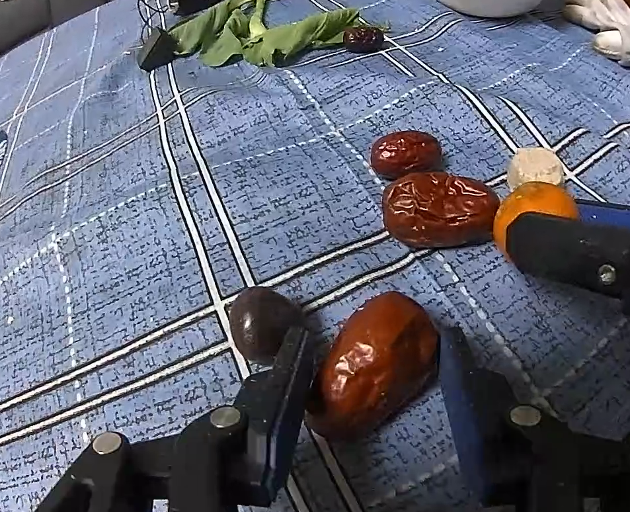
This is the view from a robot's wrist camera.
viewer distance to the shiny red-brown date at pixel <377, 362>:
104 mm
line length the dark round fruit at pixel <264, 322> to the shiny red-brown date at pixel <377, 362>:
41 mm
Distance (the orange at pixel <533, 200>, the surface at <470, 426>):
80 mm
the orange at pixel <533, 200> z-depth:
118 mm
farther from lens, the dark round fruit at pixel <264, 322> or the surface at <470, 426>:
the dark round fruit at pixel <264, 322>
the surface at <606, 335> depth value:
118 mm
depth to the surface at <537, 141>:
174 mm
